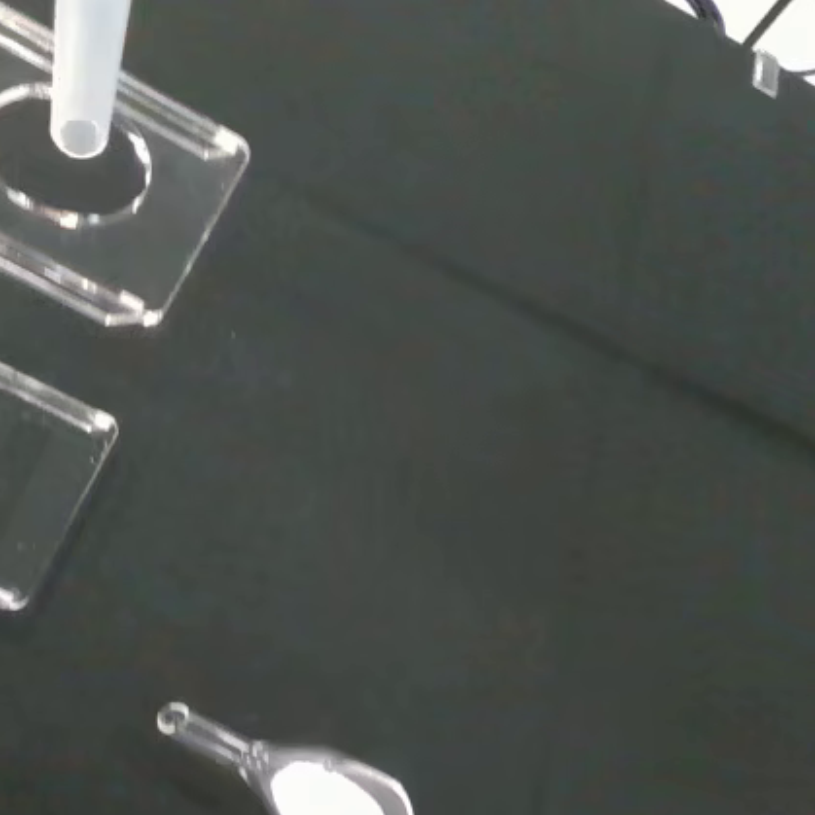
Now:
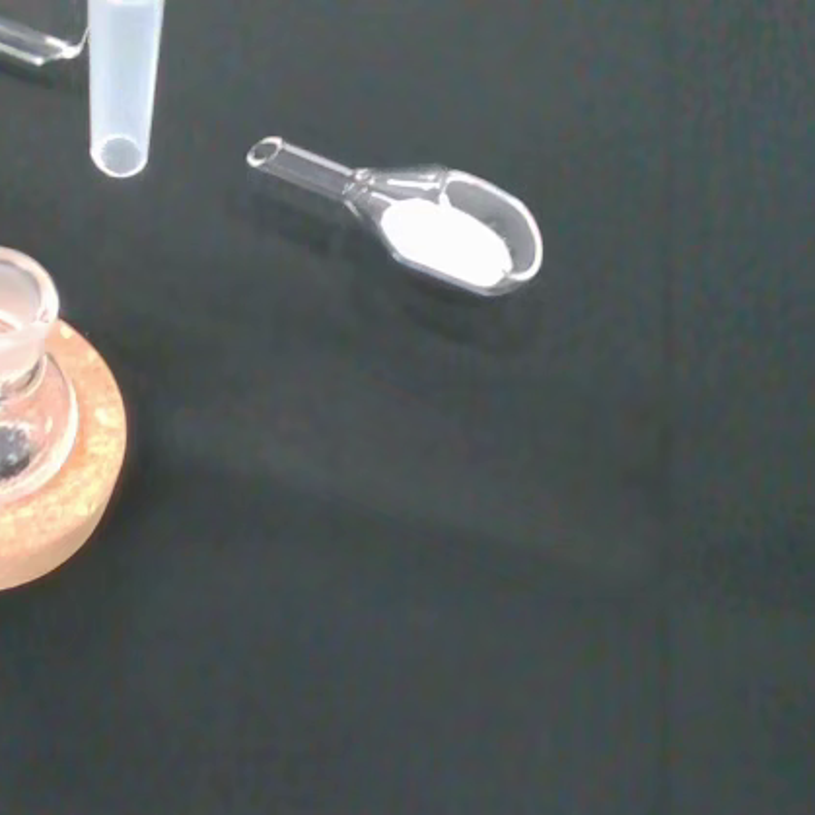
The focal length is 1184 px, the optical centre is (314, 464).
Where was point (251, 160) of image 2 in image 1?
[161, 725]
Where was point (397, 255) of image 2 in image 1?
out of view
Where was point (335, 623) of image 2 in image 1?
out of view
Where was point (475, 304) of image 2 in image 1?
out of view
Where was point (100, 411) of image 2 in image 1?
out of view
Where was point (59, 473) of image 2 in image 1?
out of view
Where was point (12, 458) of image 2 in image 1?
out of view
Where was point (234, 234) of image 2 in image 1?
[130, 789]
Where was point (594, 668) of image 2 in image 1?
out of view
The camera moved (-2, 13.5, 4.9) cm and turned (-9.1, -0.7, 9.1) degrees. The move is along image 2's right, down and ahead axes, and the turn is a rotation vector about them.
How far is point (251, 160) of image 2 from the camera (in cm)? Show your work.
Same point in image 1: (161, 725)
Lens distortion: small
Without the rotation = (161, 725) rotated by (9.1, 0.7, -9.1) degrees = (206, 553)
Parallax in y = 553 - 160 = 393 px
Pixels from centre = 553 - 464 = 89 px
Depth = (focal length * move down - pixels from centre * move ahead) / parallax = (1184 * 13.5 - 89 * 4.9) / 393 = (15984 - 436.1) / 393 = 15547.9 / 393 = 39.6 cm
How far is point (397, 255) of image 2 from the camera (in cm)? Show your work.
Same point in image 1: out of view, so can't triangulate
Estimated depth ~ 41.1 cm
